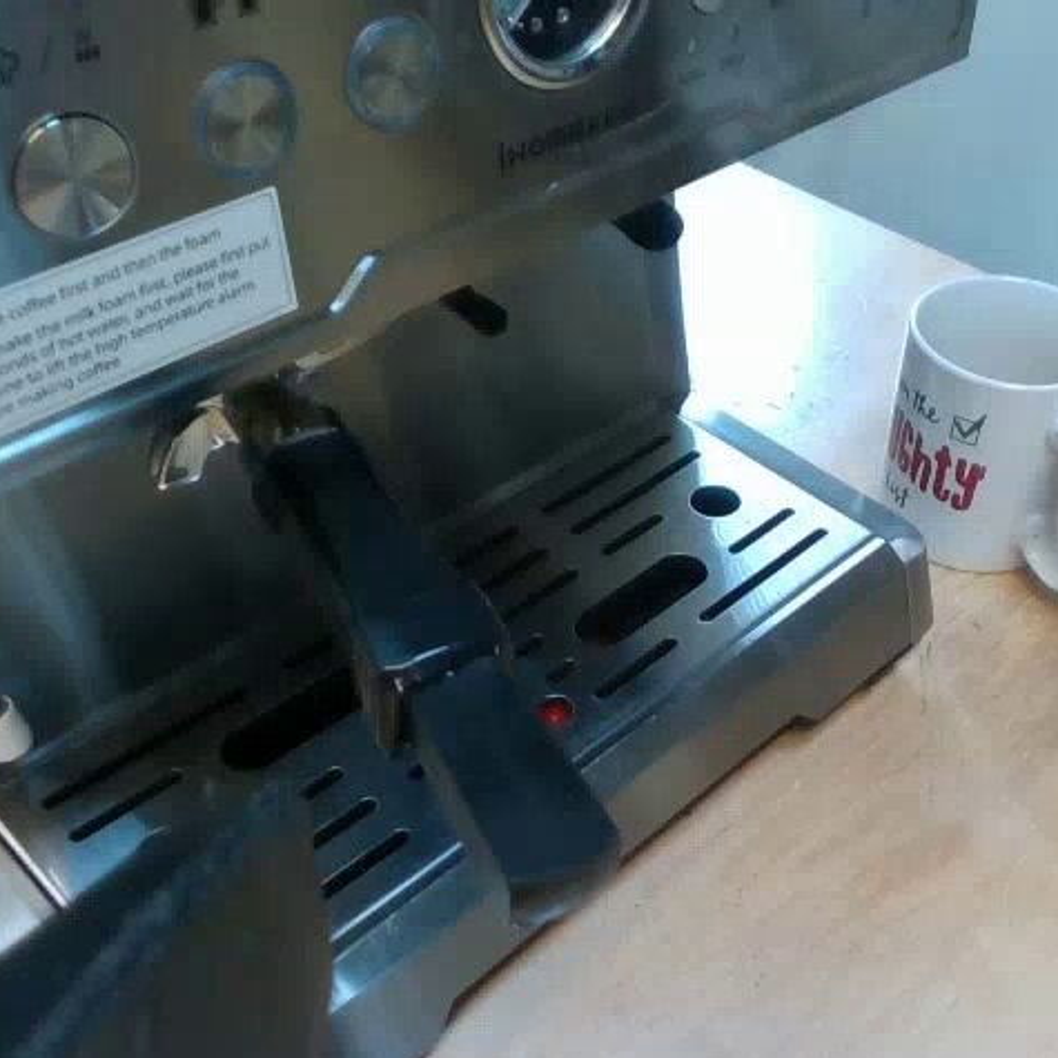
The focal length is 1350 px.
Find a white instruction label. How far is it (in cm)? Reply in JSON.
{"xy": [112, 312], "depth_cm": 21.8}
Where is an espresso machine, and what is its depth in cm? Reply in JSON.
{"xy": [292, 246], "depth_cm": 23.7}
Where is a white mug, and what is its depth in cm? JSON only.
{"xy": [998, 419], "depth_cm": 50.2}
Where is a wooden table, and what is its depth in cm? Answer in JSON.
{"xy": [1005, 825], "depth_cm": 46.1}
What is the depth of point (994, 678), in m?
0.512
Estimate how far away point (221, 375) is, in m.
0.239
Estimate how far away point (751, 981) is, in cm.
41.2
